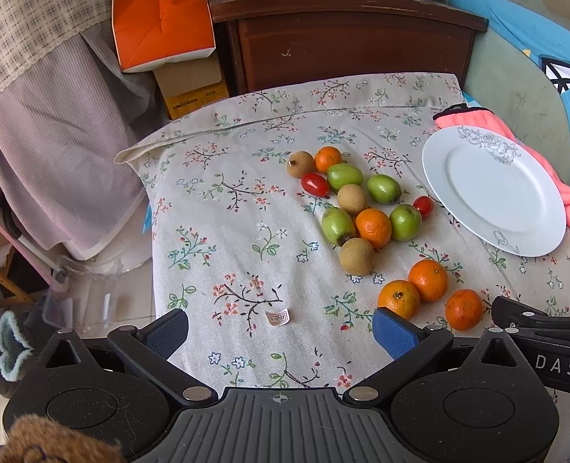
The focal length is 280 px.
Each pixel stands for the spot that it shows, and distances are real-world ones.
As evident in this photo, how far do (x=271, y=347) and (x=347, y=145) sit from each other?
0.812 feet

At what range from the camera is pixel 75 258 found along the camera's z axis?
0.579 meters

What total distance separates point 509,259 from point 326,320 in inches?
7.66

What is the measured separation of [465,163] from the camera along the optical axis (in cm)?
29.1

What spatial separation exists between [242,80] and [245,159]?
16.6cm

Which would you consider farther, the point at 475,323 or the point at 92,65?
the point at 92,65

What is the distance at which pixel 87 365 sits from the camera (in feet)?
0.195

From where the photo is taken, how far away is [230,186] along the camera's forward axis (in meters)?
0.299

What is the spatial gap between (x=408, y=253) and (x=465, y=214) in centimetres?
8.0

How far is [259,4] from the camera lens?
285 millimetres

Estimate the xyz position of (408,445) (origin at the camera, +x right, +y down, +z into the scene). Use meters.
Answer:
(0.025, 0.042, 0.041)

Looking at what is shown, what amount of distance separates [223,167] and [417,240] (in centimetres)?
22.3

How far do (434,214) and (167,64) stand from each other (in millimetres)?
495

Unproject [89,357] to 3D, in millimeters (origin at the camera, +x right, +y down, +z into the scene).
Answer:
(-58, 37, 64)

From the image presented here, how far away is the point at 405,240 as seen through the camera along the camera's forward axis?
0.233 meters

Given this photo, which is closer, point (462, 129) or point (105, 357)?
point (105, 357)

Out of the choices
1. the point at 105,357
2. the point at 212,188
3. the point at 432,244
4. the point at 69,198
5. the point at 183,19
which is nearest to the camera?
the point at 105,357

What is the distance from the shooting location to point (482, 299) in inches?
7.72

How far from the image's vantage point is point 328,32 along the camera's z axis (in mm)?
345

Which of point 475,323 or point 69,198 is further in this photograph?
point 69,198

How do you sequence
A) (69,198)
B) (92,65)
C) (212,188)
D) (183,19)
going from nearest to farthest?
(212,188) < (92,65) < (183,19) < (69,198)

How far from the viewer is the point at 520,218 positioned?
237 mm

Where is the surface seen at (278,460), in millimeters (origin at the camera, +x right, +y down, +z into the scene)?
(-1, 42, 39)
